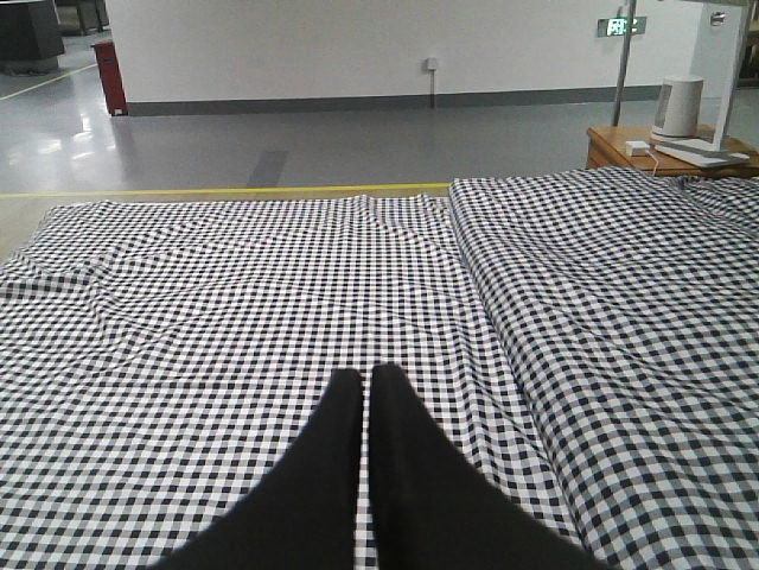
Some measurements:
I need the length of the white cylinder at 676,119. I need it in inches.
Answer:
7.2 in
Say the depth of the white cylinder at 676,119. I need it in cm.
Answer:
181.0 cm
